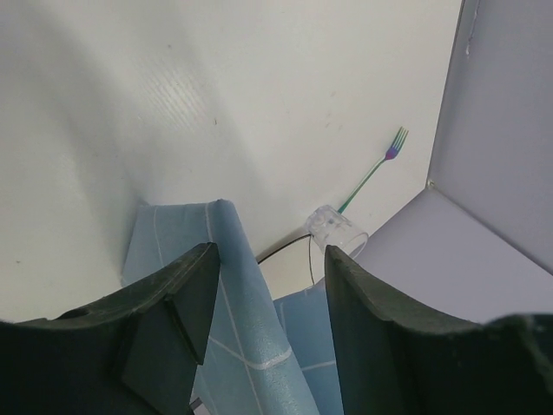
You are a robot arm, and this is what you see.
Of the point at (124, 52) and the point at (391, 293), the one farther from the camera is the point at (124, 52).
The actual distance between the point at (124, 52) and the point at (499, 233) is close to 91.4 cm.
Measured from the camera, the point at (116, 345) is 5.7 cm away.
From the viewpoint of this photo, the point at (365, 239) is 59.6 cm away.
